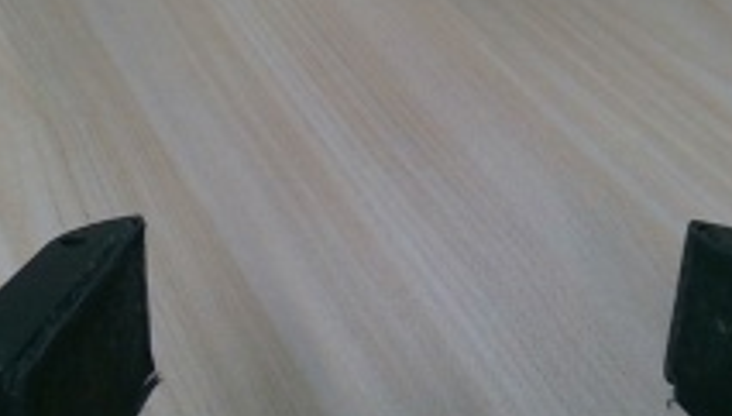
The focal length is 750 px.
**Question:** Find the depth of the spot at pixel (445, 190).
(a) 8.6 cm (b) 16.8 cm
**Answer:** (b) 16.8 cm

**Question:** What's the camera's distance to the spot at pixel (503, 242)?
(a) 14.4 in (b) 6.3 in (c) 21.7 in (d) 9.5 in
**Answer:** (b) 6.3 in

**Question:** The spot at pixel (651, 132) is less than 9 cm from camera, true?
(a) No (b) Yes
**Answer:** (a) No

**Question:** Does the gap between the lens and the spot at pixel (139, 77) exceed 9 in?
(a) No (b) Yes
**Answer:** (a) No

